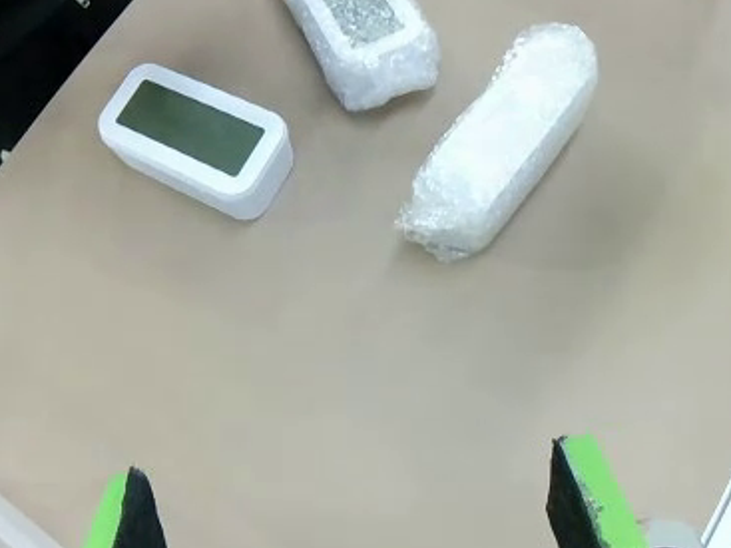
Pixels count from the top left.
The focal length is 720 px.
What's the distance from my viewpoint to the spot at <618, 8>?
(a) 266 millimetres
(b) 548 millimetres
(b)
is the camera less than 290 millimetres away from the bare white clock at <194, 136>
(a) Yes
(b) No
(b)
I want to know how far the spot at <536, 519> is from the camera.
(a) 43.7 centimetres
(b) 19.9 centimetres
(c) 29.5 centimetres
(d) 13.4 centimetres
(a)
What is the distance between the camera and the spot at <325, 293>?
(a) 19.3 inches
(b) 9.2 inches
(a)
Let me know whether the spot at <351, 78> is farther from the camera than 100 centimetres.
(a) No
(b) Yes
(a)
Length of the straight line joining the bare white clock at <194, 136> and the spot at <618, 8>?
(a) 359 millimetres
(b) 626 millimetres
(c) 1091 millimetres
(a)
